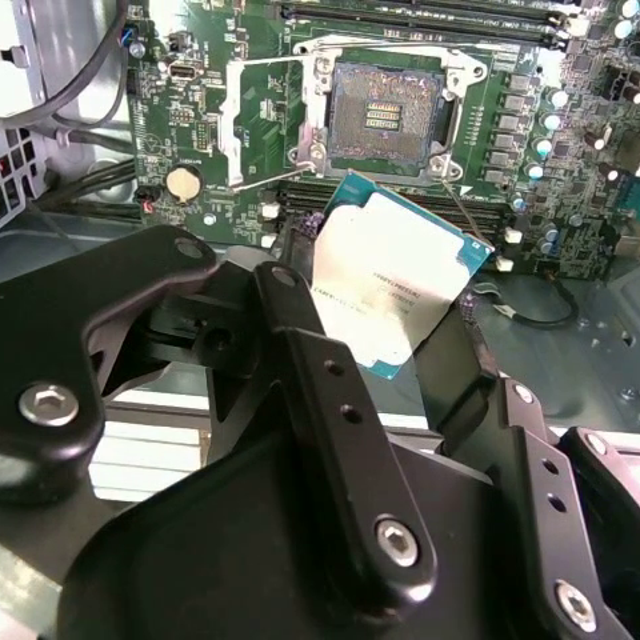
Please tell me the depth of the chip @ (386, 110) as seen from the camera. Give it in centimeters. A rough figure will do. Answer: 29 cm
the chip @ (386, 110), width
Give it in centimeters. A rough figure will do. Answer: 6 cm
